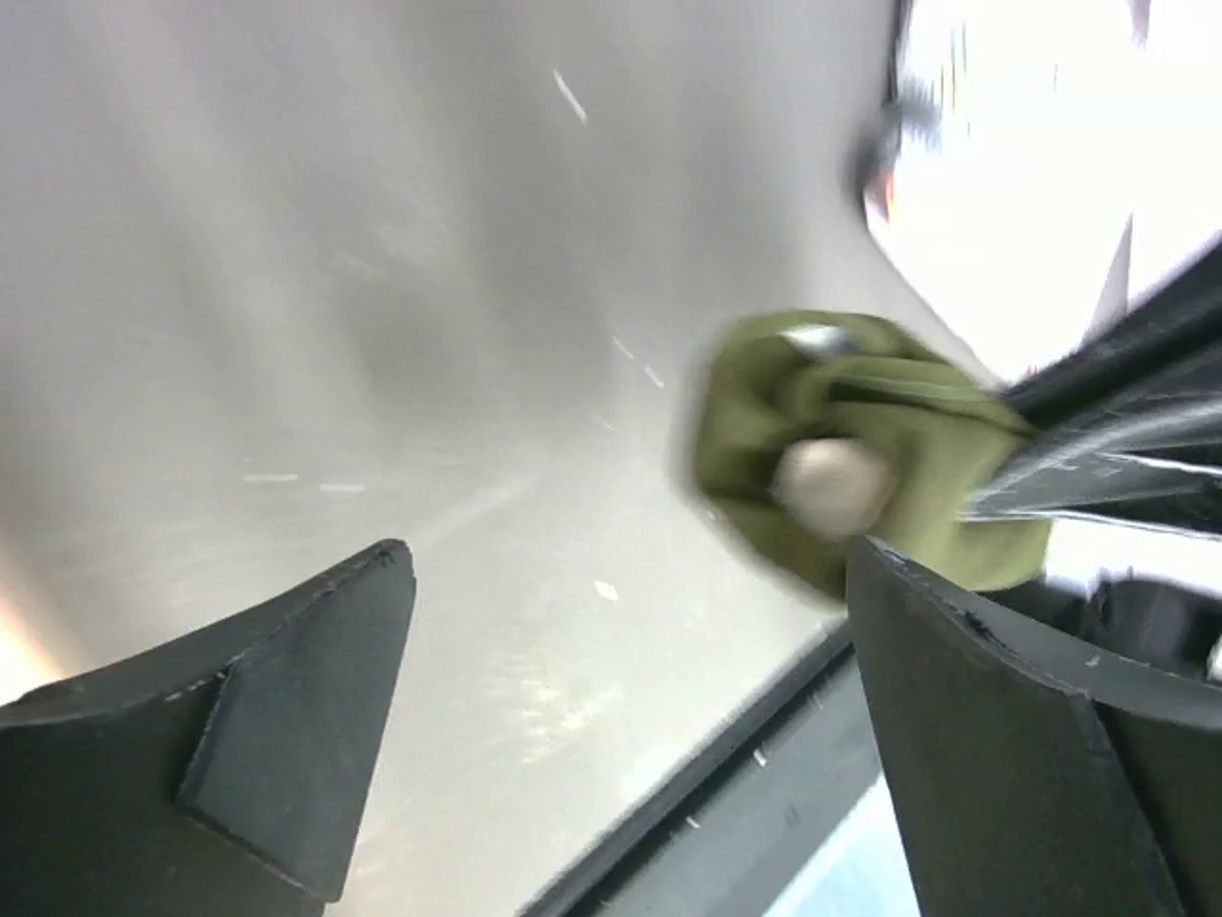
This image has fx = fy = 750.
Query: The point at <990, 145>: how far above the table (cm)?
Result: about 0.0 cm
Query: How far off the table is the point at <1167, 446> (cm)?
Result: about 17.3 cm
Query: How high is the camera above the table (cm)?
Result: about 22.5 cm
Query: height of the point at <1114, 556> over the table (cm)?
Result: about 8.2 cm
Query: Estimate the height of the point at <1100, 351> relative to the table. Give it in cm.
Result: about 15.8 cm
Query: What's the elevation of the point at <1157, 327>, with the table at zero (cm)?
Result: about 16.8 cm
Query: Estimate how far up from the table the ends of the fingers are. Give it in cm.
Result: about 11.8 cm
